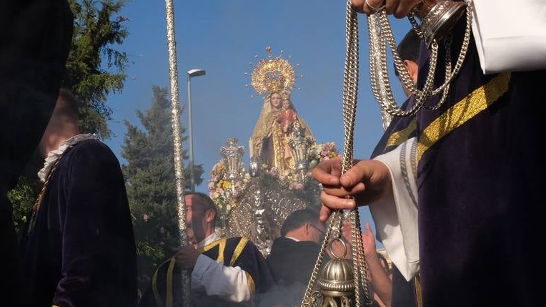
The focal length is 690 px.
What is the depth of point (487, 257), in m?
1.089
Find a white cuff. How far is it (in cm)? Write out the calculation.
Location: (399, 212)
Endpoints: (396, 148), (404, 277)
Span in the image = √((404 − 396)² + (277 − 148)²) = 129 px
Physical span ≈ 23.9 cm
Distance = focal length × physical span / span in the image = 690 × 23.9 / 129 = 127.8 cm
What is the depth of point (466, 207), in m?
1.114
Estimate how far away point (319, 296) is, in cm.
122.4
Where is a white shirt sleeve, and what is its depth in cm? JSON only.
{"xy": [528, 4], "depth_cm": 104.4}
